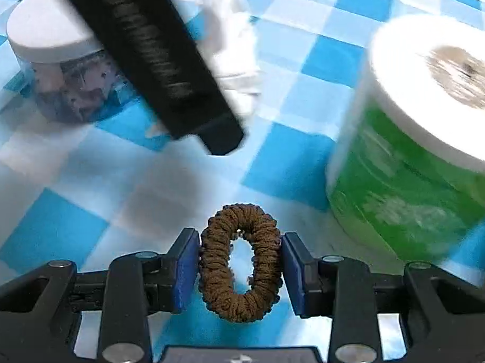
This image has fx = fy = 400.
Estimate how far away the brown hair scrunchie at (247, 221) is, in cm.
14.2
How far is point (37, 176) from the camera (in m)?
0.240
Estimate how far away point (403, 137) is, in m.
0.150
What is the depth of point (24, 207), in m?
0.225
